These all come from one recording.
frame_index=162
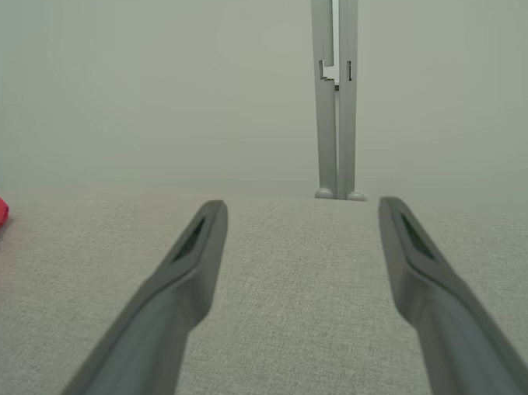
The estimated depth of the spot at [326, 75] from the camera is 70.6 cm.
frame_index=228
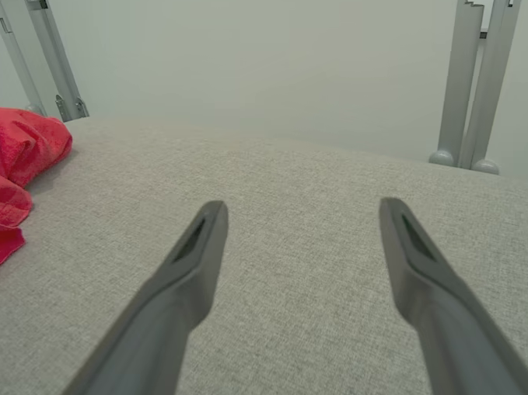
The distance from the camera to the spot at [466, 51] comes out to 52.8 cm.
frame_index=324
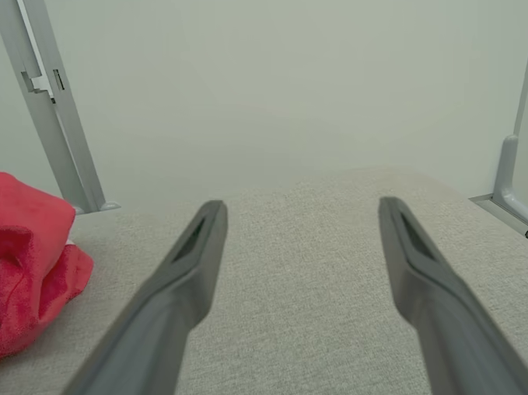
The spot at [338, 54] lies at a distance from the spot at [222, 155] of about 30.4 cm.
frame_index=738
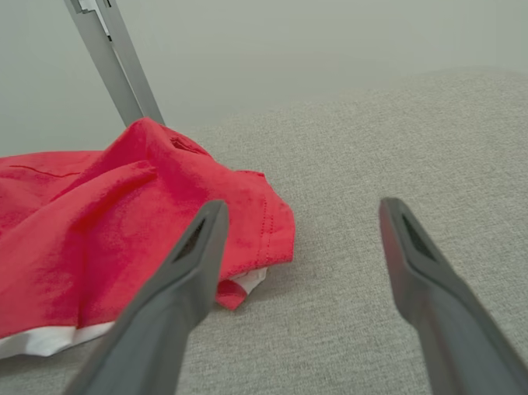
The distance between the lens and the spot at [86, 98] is 71.9 cm.
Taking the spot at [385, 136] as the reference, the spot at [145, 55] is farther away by 34.4 cm.
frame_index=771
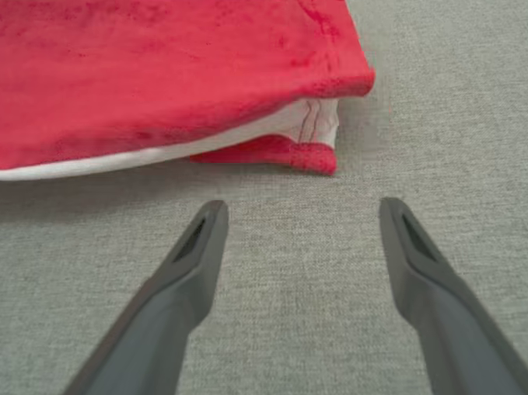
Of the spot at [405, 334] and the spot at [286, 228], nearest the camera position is the spot at [405, 334].
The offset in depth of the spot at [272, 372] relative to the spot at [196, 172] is -5.4 cm.
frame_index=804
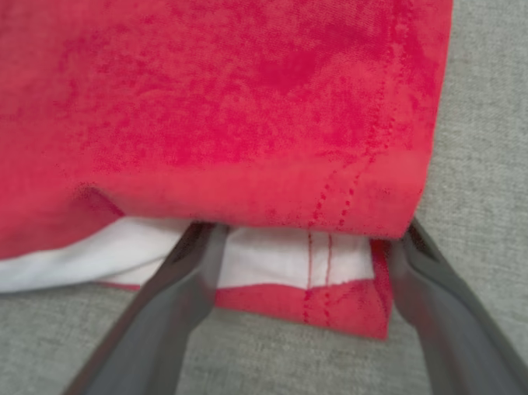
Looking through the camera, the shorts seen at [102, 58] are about 12.0 cm away.
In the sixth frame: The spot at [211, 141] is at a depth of 11.6 cm.
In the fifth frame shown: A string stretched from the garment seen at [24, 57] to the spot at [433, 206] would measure 19.0 cm.
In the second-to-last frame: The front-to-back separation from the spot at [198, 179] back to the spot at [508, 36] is 2.9 cm.
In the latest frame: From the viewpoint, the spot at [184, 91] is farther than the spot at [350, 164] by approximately 2.2 cm.
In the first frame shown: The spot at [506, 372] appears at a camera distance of 5.9 cm.
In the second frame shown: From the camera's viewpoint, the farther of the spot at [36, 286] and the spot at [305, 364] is the spot at [36, 286].
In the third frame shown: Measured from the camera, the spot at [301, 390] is 24.6 cm away.
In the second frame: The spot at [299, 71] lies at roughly 69.6 cm from the camera.
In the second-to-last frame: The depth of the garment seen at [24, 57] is 17.6 cm.
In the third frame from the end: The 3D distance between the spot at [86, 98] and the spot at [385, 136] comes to 59.8 cm.
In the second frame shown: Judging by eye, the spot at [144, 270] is 25.2 cm from the camera.
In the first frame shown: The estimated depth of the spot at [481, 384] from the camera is 5.9 cm.
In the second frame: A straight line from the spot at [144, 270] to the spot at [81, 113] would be 103.5 cm long.
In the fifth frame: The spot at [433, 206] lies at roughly 14.7 cm from the camera.
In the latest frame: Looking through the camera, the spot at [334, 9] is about 11.2 cm away.
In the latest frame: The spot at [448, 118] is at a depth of 12.0 cm.
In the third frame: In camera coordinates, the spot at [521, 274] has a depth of 32.1 cm.
